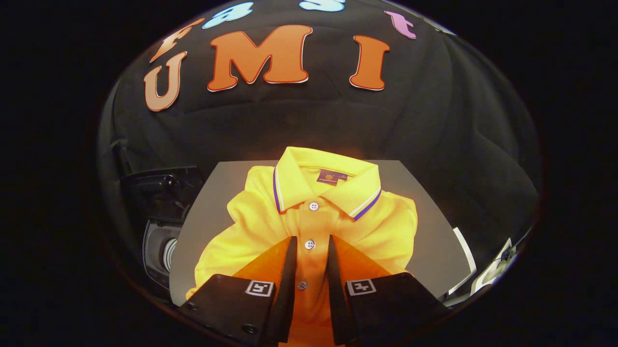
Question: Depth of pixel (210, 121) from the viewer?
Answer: About 19.2in from the camera.

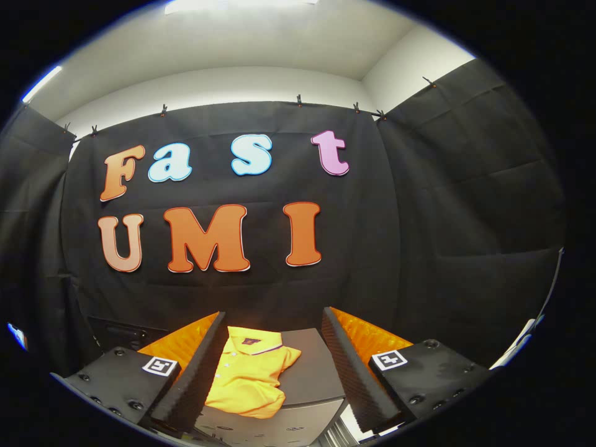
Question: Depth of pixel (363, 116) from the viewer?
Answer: About 42.4in from the camera.

